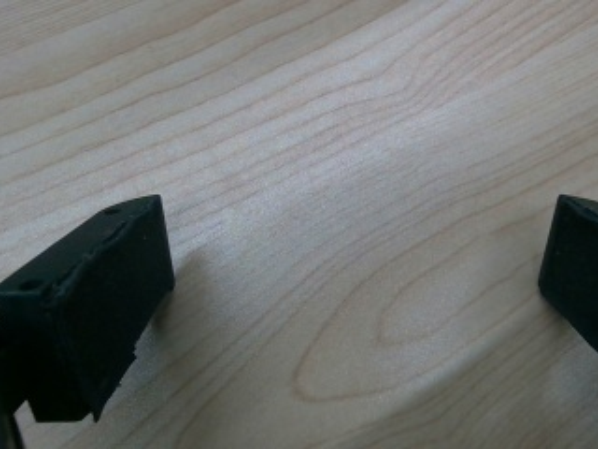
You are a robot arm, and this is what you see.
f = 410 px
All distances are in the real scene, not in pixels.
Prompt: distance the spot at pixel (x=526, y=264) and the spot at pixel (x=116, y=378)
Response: Taking depth into account, the spot at pixel (x=526, y=264) and the spot at pixel (x=116, y=378) are 90 mm apart.

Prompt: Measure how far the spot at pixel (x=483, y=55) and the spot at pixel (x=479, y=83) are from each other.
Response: The distance separating the spot at pixel (x=483, y=55) and the spot at pixel (x=479, y=83) is roughly 11 mm.

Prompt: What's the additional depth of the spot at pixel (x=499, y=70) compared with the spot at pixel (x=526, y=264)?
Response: The range offset of the spot at pixel (x=499, y=70) beyond the spot at pixel (x=526, y=264) is 23 mm.

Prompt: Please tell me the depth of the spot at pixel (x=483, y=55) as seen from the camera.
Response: The spot at pixel (x=483, y=55) is at a depth of 120 mm.

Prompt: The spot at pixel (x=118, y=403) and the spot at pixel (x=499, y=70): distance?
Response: The 3D distance between the spot at pixel (x=118, y=403) and the spot at pixel (x=499, y=70) comes to 133 mm.

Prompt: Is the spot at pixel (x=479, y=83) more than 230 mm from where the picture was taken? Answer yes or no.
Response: no

